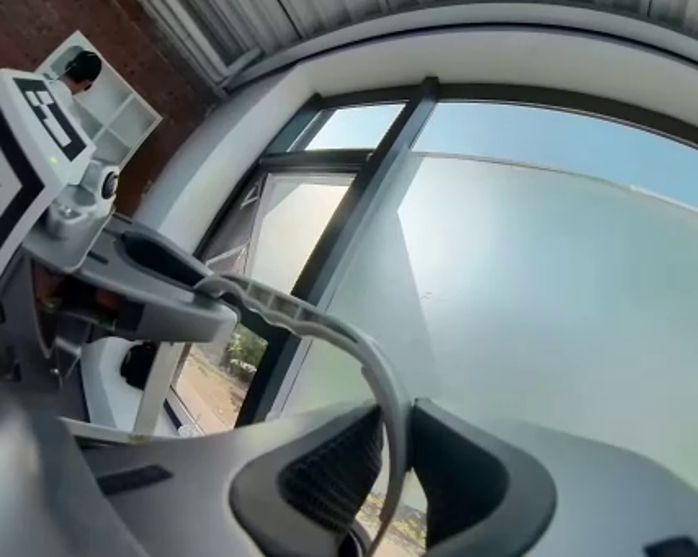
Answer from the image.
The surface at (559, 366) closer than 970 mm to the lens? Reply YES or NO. YES.
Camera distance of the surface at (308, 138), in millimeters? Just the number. 1591
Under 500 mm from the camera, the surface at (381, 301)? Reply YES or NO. NO.
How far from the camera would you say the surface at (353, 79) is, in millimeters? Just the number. 1353
